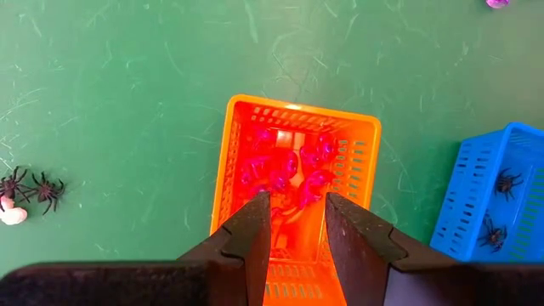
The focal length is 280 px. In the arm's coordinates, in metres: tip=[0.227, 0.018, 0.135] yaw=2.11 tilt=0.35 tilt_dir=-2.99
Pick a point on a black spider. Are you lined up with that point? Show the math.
Black spider: at (507, 182)
Where the gripper would land: (265, 172)
Gap right in the image ≈ 0.251 m
Gap up in the image ≈ -0.014 m
Image right, in the arm's axes = (cos(yaw), sin(yaw)) = (cos(2.11), sin(2.11)) = (-0.513, 0.858)
Image up, in the arm's axes = (-sin(yaw), cos(yaw)) = (-0.858, -0.513)
Move = gap right × image right + gap up × image up = 0.251 × (-0.513, 0.858) + (-0.014) × (-0.858, -0.513) = (-0.117, 0.223) m
Target = tip + move = (0.227, 0.018) + (-0.117, 0.223) = (0.110, 0.241) m
Length of the move = √((-0.117)² + 0.223²) = 0.252 m
Lined up (within 0.02 m)? 0.252 ≥ 0.02, so no
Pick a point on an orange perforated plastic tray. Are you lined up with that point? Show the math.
Orange perforated plastic tray: at (303, 284)
Where the gripper would land: (265, 172)
Gap right in the image ≈ 0.029 m
Gap up in the image ≈ -0.092 m
Image right, in the arm's axes = (cos(yaw), sin(yaw)) = (cos(2.11), sin(2.11)) = (-0.513, 0.858)
Image up, in the arm's axes = (-sin(yaw), cos(yaw)) = (-0.858, -0.513)
Move = gap right × image right + gap up × image up = 0.029 × (-0.513, 0.858) + (-0.092) × (-0.858, -0.513) = (0.064, 0.072) m
Target = tip + move = (0.227, 0.018) + (0.064, 0.072) = (0.291, 0.090) m
Length of the move = √(0.064² + 0.072²) = 0.096 m
Lined up (within 0.02 m)? 0.096 ≥ 0.02, so no
